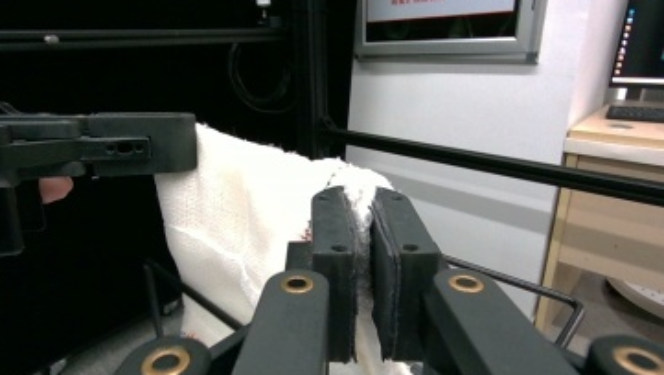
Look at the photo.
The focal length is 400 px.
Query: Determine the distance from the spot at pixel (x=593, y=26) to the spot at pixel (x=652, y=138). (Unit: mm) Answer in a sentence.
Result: Measured in 3D, the distance from the spot at pixel (x=593, y=26) to the spot at pixel (x=652, y=138) is 328 mm.
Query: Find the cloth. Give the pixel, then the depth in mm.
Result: (x=238, y=219), 171 mm
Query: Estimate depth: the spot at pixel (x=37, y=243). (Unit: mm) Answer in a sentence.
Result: The spot at pixel (x=37, y=243) has a depth from the camera of 1059 mm.
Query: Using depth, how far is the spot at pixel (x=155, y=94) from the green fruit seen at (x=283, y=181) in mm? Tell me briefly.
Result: The camera can't see the green fruit from here.
